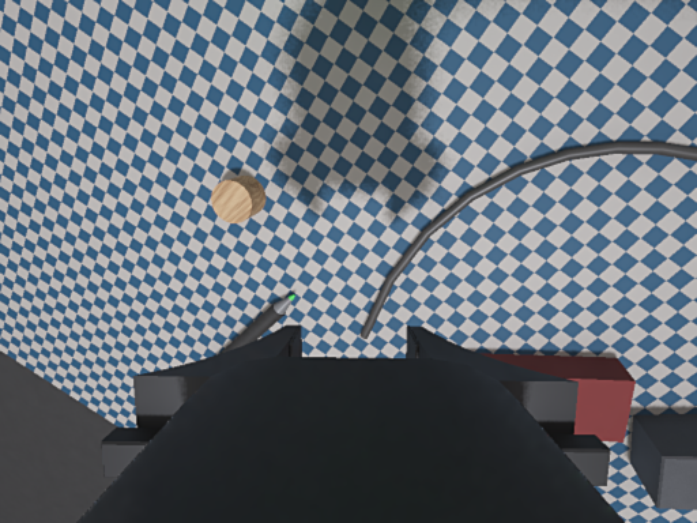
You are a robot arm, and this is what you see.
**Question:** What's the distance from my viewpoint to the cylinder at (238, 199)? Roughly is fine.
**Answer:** 241 mm

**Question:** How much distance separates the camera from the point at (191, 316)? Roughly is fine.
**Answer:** 313 mm

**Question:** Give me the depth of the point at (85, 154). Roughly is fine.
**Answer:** 278 mm

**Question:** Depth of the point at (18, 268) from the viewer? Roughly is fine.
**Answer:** 332 mm

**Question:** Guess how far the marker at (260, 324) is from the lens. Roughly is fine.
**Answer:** 286 mm

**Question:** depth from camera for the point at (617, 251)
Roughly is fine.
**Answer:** 230 mm

